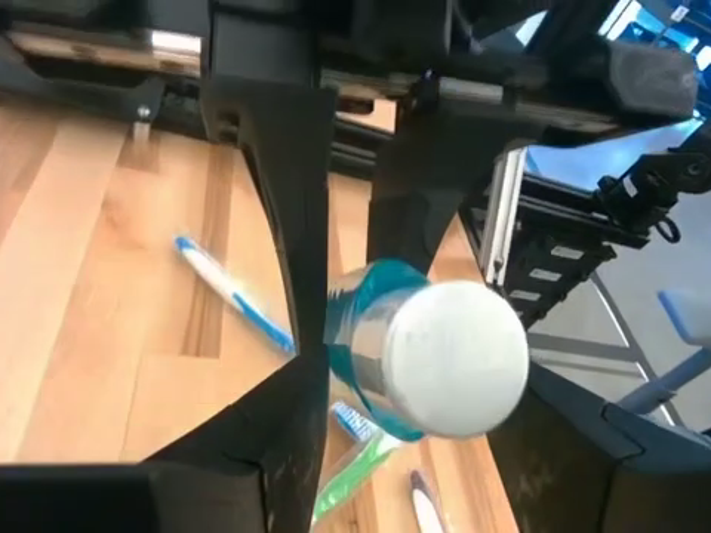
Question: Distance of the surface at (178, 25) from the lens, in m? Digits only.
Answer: 0.113

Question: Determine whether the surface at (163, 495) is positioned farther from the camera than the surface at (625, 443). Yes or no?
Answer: No.

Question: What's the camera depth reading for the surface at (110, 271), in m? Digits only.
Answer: 0.300

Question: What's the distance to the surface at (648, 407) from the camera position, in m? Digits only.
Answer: 0.851

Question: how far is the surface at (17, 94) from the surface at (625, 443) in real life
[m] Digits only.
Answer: 0.441

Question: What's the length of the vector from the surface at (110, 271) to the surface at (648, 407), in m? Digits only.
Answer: 0.914

